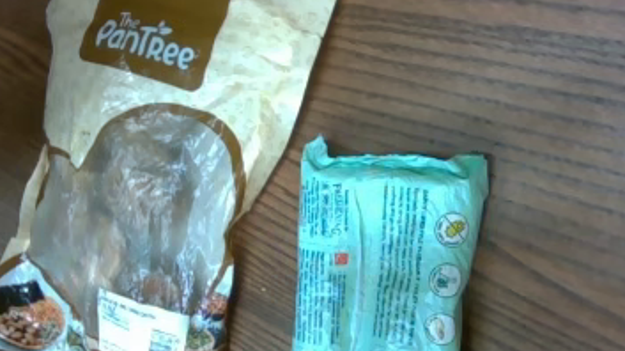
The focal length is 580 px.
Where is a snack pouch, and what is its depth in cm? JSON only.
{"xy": [392, 208], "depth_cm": 22.0}
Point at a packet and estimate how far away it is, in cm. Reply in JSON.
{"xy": [186, 31], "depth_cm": 25.4}
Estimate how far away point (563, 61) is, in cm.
21.7
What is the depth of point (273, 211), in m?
0.273
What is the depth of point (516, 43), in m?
0.224
